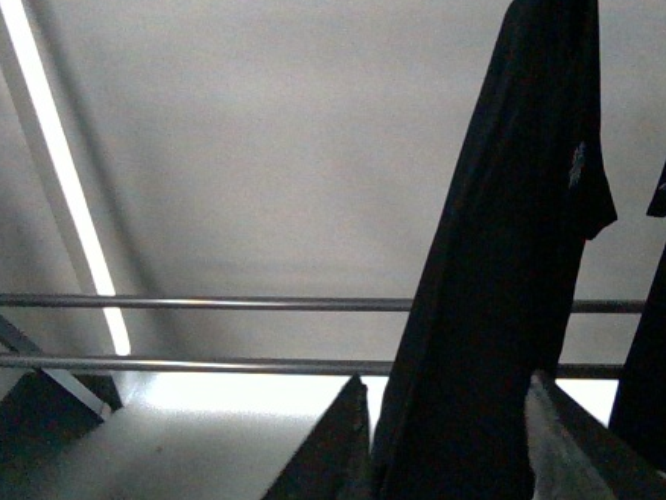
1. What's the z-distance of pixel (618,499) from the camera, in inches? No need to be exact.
3 in
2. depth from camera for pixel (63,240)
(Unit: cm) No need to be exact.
159 cm
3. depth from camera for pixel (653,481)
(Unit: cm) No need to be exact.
7 cm
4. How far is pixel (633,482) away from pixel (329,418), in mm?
41 mm
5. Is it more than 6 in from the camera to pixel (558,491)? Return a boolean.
false
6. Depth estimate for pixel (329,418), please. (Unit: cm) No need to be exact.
9 cm
